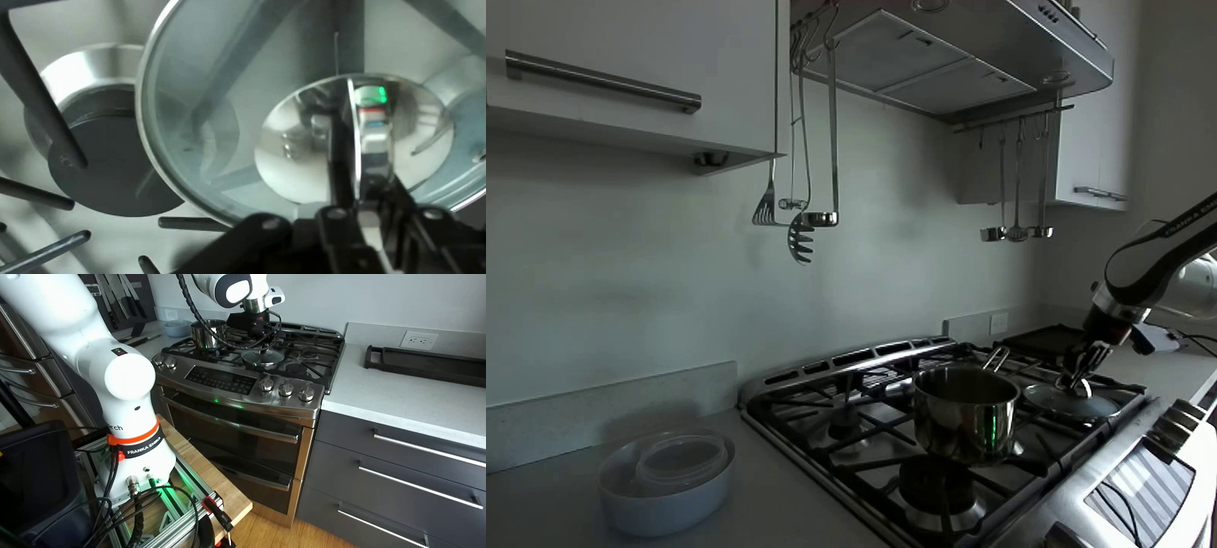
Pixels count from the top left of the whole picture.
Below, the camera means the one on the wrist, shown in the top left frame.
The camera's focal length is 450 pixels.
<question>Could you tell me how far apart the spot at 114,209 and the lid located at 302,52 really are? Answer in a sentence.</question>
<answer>The 3D distance between the spot at 114,209 and the lid located at 302,52 comes to 15.4cm.</answer>
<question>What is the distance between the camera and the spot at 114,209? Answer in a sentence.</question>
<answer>In camera coordinates, the spot at 114,209 has a depth of 26.6cm.</answer>
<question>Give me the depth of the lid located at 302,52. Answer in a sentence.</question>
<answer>The distance between the lens and the lid located at 302,52 is 17.4cm.</answer>
